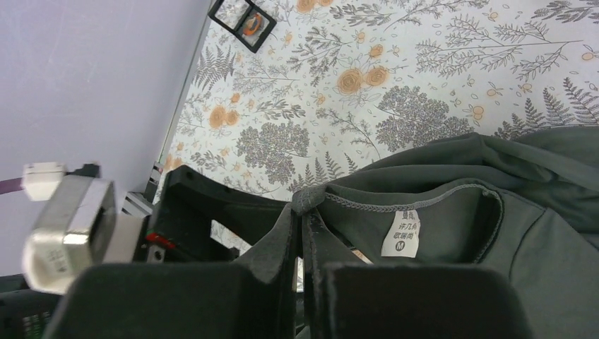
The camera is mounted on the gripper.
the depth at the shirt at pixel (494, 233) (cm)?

It's roughly 29.5 cm from the lens.

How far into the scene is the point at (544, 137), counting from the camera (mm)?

The depth is 297 mm.

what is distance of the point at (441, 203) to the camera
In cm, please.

About 30.6 cm.

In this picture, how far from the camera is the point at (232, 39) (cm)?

Looks like 60.9 cm.

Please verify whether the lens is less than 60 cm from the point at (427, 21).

Yes.

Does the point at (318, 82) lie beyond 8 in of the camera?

Yes.

